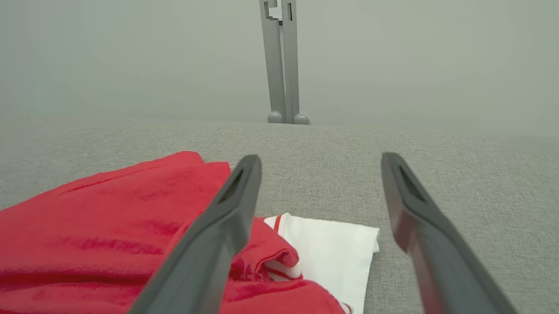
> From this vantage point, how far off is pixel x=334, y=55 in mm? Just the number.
664
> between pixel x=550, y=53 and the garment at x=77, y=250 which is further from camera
pixel x=550, y=53
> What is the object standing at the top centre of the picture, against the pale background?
A grey metal stand or pole
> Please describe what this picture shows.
The two dark fingers of a gripper are open above a grey textured surface on which a crumpled red and white cloth item lies, with a grey metal upright standing in the background before a pale wall.
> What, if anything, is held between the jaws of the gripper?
The gripper is not holding anything between its jaws.
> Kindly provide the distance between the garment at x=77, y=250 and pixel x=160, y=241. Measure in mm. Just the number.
68
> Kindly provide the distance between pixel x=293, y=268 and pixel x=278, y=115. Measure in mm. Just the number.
618
